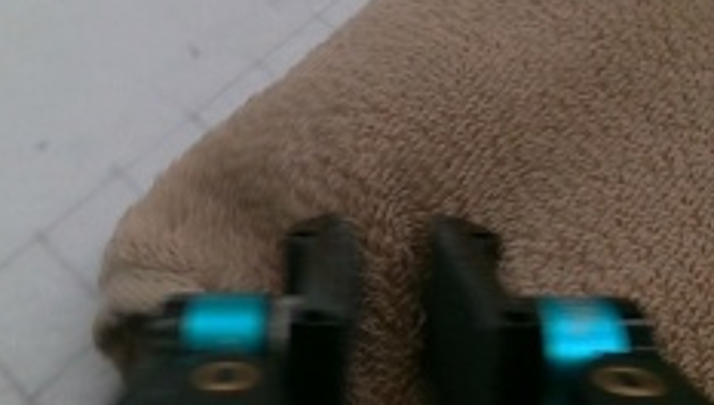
### Report the depth value at the towel at x=712, y=105.
Options: 11 inches | 4 inches | 6 inches | 8 inches
6 inches

### depth from camera for the point at x=341, y=161
(in inches) No need to be exact.
4 inches.

### Who's closer to the camera, the point at x=645, y=56 or the point at x=111, y=231?
Options: the point at x=645, y=56 | the point at x=111, y=231
the point at x=111, y=231

